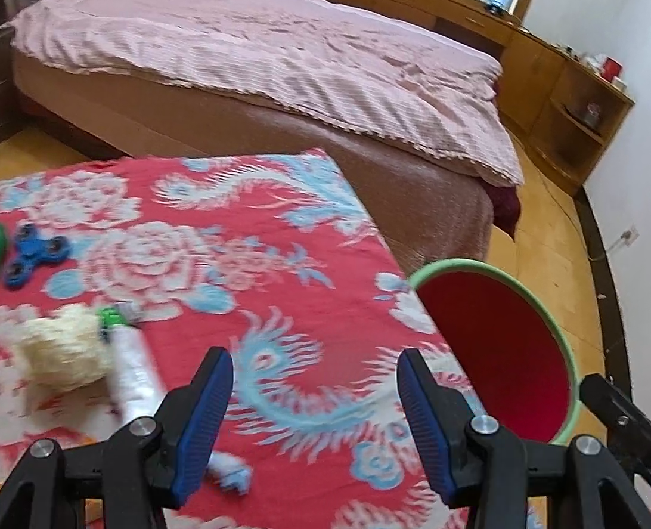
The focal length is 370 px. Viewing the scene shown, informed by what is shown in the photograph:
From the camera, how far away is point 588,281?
1.434m

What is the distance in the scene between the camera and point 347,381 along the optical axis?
0.258 metres

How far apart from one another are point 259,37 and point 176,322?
1.100m

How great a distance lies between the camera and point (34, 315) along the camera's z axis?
22.2cm

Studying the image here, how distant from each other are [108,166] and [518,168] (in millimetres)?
786

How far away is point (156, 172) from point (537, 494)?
41.5 cm

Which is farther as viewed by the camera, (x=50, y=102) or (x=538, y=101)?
(x=538, y=101)

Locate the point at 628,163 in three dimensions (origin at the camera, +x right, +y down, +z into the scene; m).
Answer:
(1.648, -0.540, 1.426)

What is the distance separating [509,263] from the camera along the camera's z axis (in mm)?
1339

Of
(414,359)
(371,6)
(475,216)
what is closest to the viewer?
(414,359)

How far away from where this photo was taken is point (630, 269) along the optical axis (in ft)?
3.896

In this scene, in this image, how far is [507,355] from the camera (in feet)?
1.475

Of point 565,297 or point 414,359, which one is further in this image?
point 565,297

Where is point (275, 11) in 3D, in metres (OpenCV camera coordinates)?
(-0.224, -1.144, 1.365)

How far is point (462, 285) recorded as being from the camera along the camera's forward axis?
16.59 inches

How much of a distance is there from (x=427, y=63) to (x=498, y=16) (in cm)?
196.4

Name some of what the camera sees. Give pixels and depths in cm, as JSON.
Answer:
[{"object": "small blue-white scrap", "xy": [232, 475], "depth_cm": 18.0}, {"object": "blue fidget spinner", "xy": [32, 254], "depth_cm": 24.5}, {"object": "green label", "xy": [133, 368], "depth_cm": 19.7}, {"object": "pink cover", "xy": [264, 46], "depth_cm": 87.1}, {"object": "cream fluffy wad", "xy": [62, 353], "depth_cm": 16.4}, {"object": "red floral cloth", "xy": [181, 248], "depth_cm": 30.5}]

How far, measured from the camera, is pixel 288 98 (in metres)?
0.761
